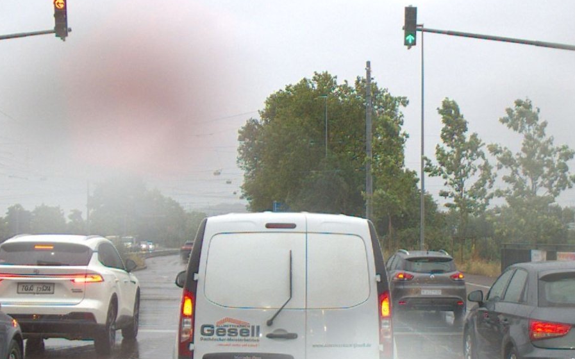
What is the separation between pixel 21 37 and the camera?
23.1 m

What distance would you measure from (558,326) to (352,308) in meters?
3.03

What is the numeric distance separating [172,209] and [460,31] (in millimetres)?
16922

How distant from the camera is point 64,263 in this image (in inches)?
559

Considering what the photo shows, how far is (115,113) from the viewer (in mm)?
14432

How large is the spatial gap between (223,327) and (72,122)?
24.4 ft

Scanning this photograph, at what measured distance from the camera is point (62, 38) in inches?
901

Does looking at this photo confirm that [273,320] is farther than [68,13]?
No

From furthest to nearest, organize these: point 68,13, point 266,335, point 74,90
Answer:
point 68,13
point 74,90
point 266,335

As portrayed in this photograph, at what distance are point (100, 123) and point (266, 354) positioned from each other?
752cm

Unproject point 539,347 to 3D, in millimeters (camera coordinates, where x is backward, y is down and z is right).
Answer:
(-9715, 1524, 2402)

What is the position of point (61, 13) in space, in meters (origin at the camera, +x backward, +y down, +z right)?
(-22.96, -3.44, -4.90)

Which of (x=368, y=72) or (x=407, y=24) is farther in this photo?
(x=368, y=72)

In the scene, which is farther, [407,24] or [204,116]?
[407,24]

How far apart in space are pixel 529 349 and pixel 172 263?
13.0ft

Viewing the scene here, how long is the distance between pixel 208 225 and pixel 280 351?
103 cm

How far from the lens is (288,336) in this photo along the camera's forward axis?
7.56m

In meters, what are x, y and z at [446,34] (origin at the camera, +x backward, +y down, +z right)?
(-23.25, -3.09, 3.56)

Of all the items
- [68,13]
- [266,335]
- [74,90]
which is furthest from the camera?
[68,13]

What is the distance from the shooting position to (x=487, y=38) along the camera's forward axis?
23.3 m

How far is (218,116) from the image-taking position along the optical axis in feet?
25.0

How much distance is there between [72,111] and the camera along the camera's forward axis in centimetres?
1434

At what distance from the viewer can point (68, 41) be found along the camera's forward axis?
2304 cm
